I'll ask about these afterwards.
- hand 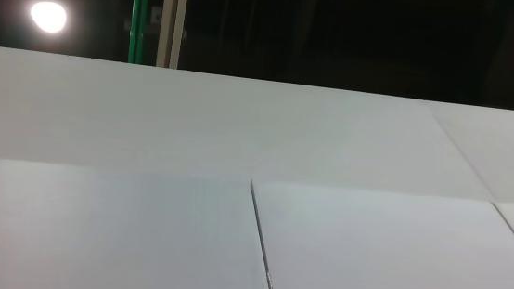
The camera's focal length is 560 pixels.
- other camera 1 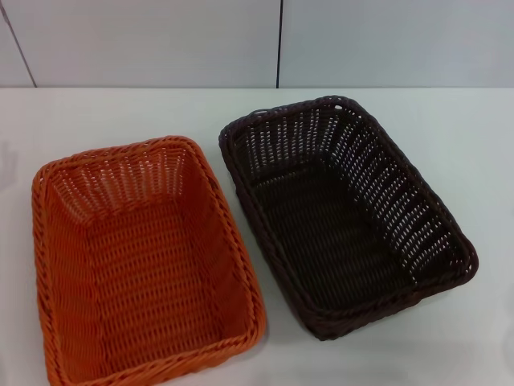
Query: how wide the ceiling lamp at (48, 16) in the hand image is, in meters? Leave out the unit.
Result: 0.15
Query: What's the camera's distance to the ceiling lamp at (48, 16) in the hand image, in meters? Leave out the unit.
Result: 2.32
